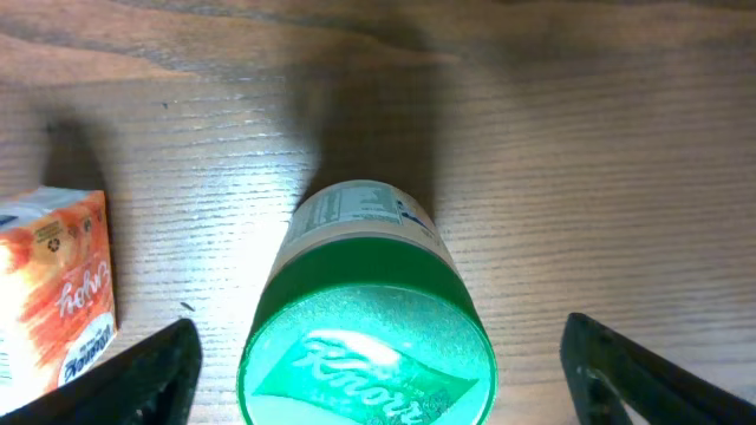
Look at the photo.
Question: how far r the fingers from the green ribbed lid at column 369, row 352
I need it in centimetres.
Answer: 0.4 cm.

